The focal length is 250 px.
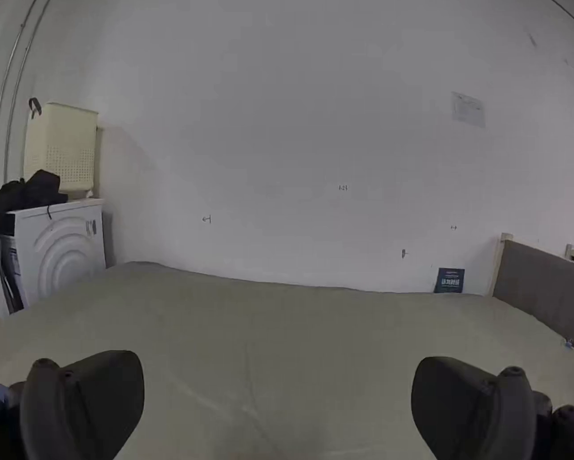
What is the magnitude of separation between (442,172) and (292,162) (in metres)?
0.747

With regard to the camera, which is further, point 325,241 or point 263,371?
point 325,241

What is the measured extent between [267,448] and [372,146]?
1.167 m

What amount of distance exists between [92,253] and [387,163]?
5.043 ft

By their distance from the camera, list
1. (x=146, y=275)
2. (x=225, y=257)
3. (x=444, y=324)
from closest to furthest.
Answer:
(x=444, y=324), (x=146, y=275), (x=225, y=257)

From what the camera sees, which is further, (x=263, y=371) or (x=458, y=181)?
(x=458, y=181)

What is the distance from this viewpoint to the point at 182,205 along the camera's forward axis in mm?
1204

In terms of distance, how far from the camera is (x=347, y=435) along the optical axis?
0.357 metres

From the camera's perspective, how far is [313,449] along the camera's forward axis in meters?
0.324

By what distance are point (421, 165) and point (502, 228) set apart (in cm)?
64.1

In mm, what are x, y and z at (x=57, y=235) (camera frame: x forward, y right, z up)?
(803, -1002, -11)

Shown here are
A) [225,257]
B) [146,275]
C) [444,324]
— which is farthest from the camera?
[225,257]

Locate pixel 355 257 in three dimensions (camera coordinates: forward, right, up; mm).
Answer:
(1176, 327, -132)

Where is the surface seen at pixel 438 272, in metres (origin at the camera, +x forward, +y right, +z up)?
(1.160, 0.791, -0.213)

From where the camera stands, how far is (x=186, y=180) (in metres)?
1.184

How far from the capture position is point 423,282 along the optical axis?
117.2 centimetres

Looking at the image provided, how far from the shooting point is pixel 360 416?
15.84 inches

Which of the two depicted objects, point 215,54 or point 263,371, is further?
point 215,54

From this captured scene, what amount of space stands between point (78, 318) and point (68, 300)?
156 mm

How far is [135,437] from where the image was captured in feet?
0.933

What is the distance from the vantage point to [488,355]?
22.17 inches

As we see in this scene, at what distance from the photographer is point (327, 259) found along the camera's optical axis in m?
1.185

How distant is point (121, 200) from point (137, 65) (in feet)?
2.637
